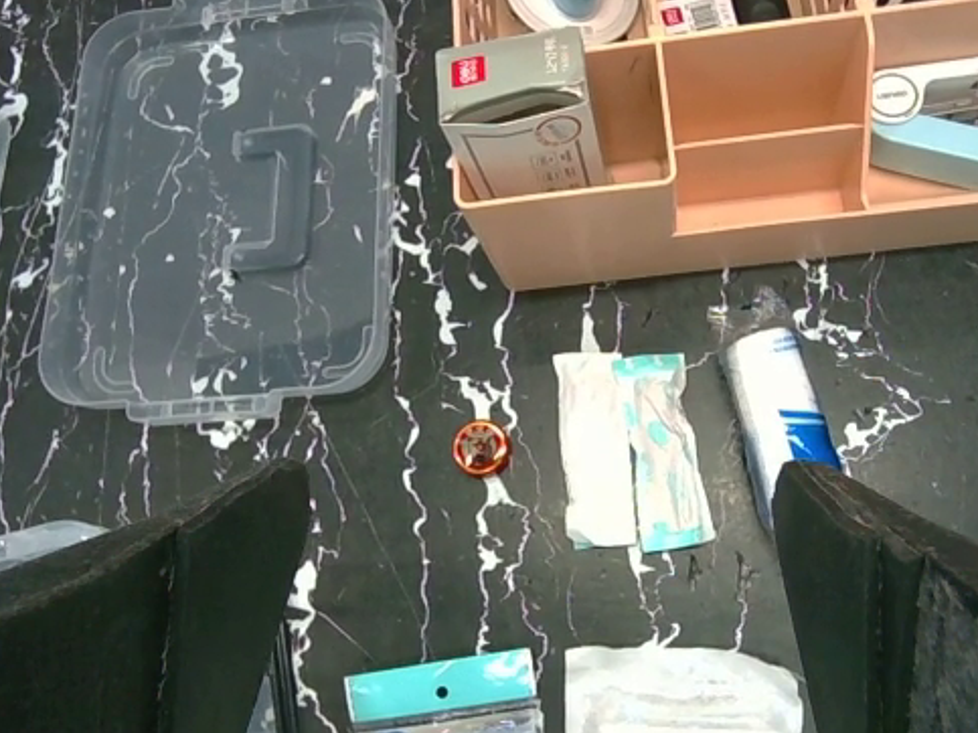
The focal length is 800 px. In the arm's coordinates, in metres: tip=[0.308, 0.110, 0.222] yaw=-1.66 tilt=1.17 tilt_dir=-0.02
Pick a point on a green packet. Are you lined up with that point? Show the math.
Green packet: at (448, 729)
Spot straight below the gripper: (633, 555)
Error right in the picture: about -0.078 m
Error up in the picture: about -0.071 m
Picture right, in the arm's axes = (cos(yaw), sin(yaw)) = (cos(-1.66), sin(-1.66)) = (-0.089, -0.996)
Picture up, in the arm's axes = (-sin(yaw), cos(yaw)) = (0.996, -0.089)
Move = error right * picture right + error up * picture up = -0.078 * (-0.089, -0.996) + (-0.071) * (0.996, -0.089) = (-0.064, 0.084) m
New position = tip + move = (0.308, 0.110) + (-0.064, 0.084) = (0.244, 0.194) m
Length of the move = sqrt((-0.064)^2 + 0.084^2) = 0.106 m
Lined up (within 0.02 m)? 0.106 >= 0.02, so no
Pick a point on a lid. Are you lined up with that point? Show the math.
Lid: at (223, 270)
Spot straight below the gripper: (633, 555)
Error right in the picture: about -0.204 m
Error up in the picture: about 0.144 m
Picture right, in the arm's axes = (cos(yaw), sin(yaw)) = (cos(-1.66), sin(-1.66)) = (-0.089, -0.996)
Picture up, in the arm's axes = (-sin(yaw), cos(yaw)) = (0.996, -0.089)
Move = error right * picture right + error up * picture up = -0.204 * (-0.089, -0.996) + 0.144 * (0.996, -0.089) = (0.162, 0.190) m
New position = tip + move = (0.308, 0.110) + (0.162, 0.190) = (0.470, 0.300) m
Length of the move = sqrt(0.162^2 + 0.190^2) = 0.250 m
Lined up (within 0.02 m)? 0.250 >= 0.02, so no
